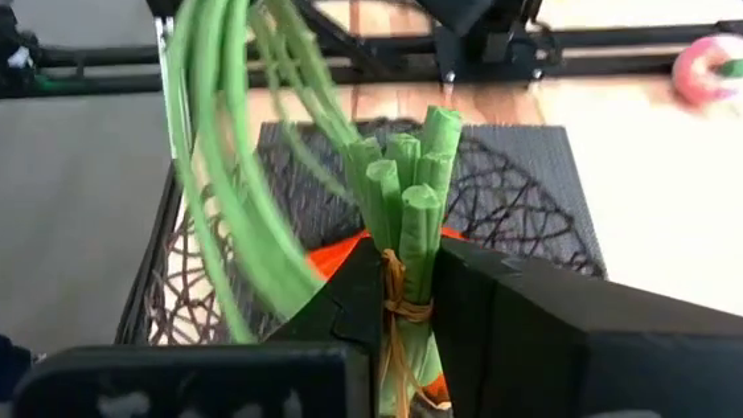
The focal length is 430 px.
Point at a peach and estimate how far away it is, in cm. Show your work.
Location: (703, 87)
Opposite edges: (707, 38), (724, 98)
Size in pixels = √((724 − 707)² + (98 − 38)²) = 62 px
Actual size ≈ 7.1 cm
Distance = focal length × actual size / size in pixels = 430 × 7.1 / 62 = 49.2 cm
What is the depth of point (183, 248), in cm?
42.7
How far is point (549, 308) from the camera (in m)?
0.051
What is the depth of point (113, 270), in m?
1.289
